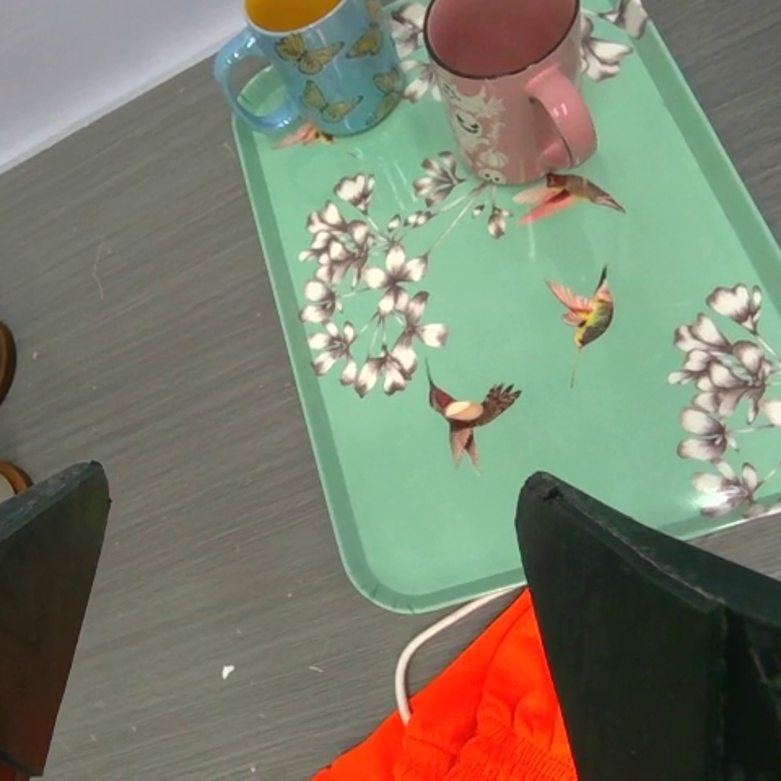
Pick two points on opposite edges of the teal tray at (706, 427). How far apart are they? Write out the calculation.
Actual size ≈ 31.1 cm
Opposite edges: (287, 342), (757, 212)
Size in the image = √((757 - 287)² + (342 - 212)²) = 488 px
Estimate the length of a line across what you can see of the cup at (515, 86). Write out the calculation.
Actual size ≈ 7.5 cm
Opposite edges: (445, 96), (579, 78)
Size in the image = √((579 - 445)² + (96 - 78)²) = 135 px
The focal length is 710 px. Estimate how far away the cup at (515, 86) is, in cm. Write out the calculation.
Distance from the camera = focal length · actual size / size in the image = 710 · 7.5 / 135 = 39.4 cm
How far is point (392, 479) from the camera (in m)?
0.470
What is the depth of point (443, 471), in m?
0.460
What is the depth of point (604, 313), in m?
0.449
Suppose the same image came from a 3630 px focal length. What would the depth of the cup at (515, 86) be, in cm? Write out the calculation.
Distance from the camera = focal length · actual size / size in the image = 3630 · 7.5 / 135 = 201.7 cm
